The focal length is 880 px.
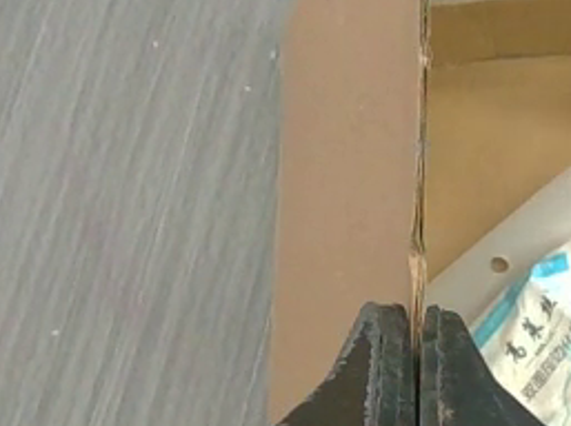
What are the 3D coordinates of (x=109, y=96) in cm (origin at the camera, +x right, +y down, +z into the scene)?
(-8.8, -6.0, 47.1)

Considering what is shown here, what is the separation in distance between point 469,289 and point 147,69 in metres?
0.20

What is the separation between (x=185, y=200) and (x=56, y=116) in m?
0.09

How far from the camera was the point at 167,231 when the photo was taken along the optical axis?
44.6 centimetres

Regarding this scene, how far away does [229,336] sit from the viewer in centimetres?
42.6

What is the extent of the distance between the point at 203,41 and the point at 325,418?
0.39 meters

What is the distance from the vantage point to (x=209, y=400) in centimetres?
42.2

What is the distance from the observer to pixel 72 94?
0.48 metres

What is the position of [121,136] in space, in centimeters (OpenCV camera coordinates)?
(-8.2, -3.9, 46.4)

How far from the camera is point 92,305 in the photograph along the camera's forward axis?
45.0 cm

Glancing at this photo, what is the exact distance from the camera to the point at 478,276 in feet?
1.25

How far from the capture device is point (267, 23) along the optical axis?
0.45 m

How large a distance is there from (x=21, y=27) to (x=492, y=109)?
10.15 inches

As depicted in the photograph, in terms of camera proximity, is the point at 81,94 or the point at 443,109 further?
the point at 81,94

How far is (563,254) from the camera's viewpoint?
1.135ft

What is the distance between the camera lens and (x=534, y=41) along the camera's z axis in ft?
1.29

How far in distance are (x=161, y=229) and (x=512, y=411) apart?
366 mm

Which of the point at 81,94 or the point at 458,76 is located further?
the point at 81,94

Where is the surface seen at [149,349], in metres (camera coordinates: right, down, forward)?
(-0.063, 0.066, 0.436)
